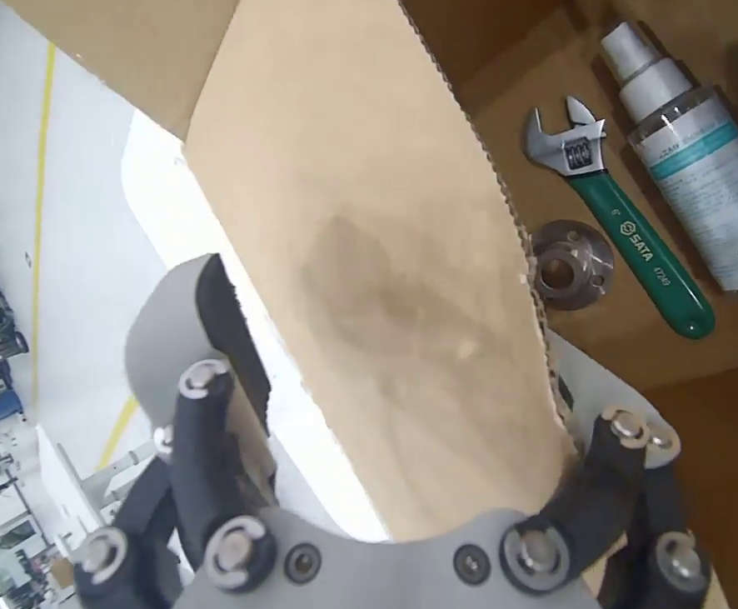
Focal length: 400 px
| pixel x=635, y=267 depth estimate (cm) | 20.9 |
| pixel x=172, y=296 ↔ pixel x=509, y=356 distance (cm) | 8.2 |
| measured distance pixel x=543, y=2 to pixel x=605, y=466 (cm) | 21.3 |
| farther item, pixel x=605, y=466 vs pixel x=172, y=296 | pixel x=172, y=296 |
| Distance (pixel x=635, y=267, pixel x=540, y=177) (cm) | 7.5 |
